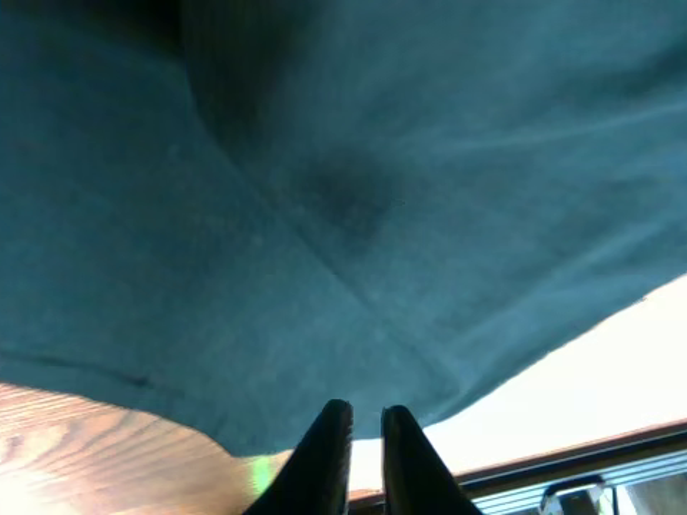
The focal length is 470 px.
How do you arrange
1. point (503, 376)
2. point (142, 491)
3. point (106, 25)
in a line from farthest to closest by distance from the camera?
point (142, 491), point (503, 376), point (106, 25)

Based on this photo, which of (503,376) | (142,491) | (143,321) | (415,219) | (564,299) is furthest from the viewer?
(142,491)

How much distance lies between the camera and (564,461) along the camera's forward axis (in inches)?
13.78

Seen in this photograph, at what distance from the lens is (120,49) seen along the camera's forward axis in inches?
4.41

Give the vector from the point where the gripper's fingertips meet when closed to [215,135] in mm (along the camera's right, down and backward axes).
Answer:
(-40, -68, -35)

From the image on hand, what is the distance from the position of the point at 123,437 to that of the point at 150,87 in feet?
0.665

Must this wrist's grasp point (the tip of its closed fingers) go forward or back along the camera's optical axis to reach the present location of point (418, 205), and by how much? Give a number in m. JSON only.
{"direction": "forward", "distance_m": 0.061}

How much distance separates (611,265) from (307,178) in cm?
13.4

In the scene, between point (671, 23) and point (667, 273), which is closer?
point (671, 23)

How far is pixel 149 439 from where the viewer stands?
0.841ft

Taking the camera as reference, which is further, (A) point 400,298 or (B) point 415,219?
(A) point 400,298

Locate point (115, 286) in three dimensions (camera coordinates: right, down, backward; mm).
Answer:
(-80, 10, -167)

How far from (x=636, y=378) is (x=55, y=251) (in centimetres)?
30.6

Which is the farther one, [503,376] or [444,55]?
[503,376]

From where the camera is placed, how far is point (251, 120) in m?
0.127

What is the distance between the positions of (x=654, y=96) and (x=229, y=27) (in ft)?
0.397

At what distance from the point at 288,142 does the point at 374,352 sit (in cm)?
11.5

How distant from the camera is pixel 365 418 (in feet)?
0.825

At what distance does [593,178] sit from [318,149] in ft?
0.312

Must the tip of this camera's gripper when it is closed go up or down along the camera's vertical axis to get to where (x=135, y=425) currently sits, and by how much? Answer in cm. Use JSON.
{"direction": "down", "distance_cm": 5.3}

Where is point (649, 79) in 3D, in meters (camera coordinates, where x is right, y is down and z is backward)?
(0.088, -0.051, -0.128)

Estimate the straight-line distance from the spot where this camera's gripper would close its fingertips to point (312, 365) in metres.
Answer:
0.119

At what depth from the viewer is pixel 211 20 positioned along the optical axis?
10.9 cm

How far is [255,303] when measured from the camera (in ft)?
0.593

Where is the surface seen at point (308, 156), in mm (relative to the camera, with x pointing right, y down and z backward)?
(-10, -29, -137)

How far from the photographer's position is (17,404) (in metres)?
0.217

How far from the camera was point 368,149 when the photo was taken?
0.138 metres
